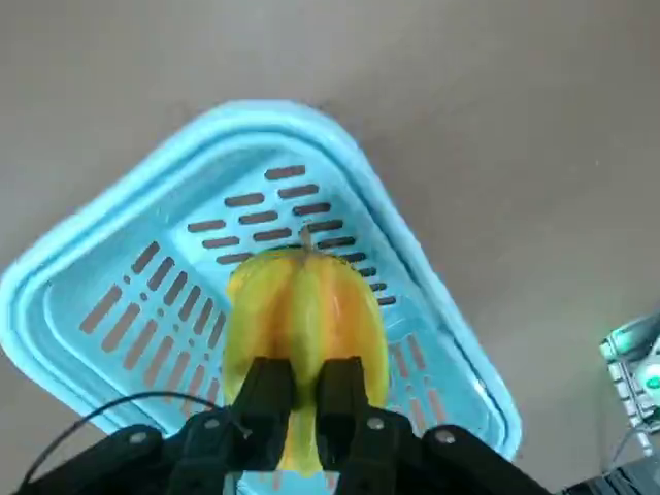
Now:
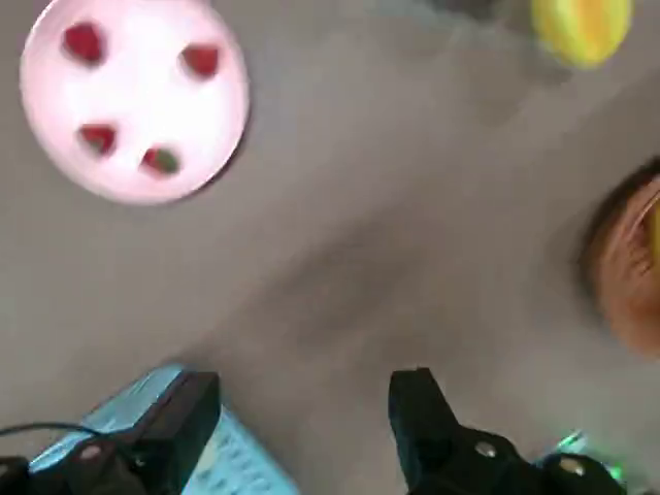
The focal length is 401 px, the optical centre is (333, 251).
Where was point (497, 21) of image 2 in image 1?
out of view
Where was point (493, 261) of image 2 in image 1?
out of view
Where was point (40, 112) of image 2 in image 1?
out of view
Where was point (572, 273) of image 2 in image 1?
out of view
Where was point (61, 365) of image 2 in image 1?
[148, 120]
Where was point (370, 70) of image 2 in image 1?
out of view
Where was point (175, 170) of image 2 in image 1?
out of view
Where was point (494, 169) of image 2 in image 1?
out of view
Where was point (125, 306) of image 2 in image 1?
[231, 32]
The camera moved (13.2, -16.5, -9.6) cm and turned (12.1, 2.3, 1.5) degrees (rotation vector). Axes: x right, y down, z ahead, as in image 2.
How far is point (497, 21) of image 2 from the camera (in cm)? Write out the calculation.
Match in image 1: out of view, so can't triangulate
Depth by eye ≈ 41.1 cm
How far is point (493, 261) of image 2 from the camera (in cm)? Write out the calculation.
Match in image 1: out of view, so can't triangulate
Depth by eye ≈ 47.6 cm
